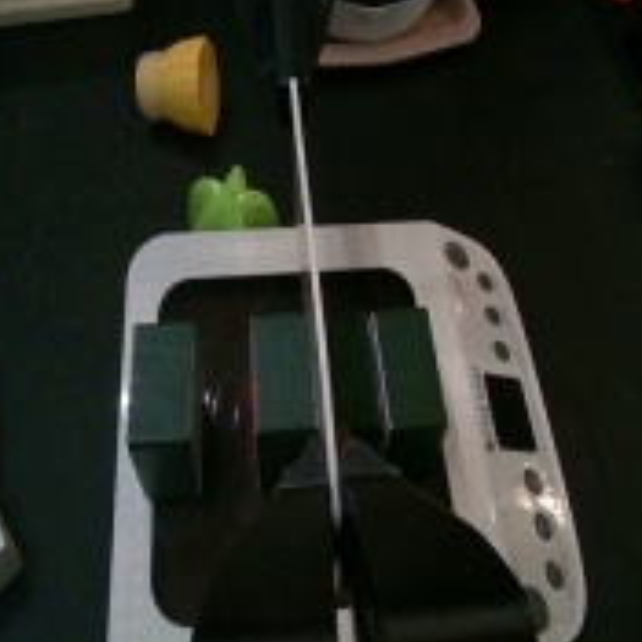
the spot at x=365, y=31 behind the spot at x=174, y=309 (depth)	13.8 cm
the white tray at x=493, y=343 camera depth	27.1 cm
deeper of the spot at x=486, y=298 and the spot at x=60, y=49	the spot at x=60, y=49
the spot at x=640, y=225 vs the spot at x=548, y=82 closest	the spot at x=640, y=225
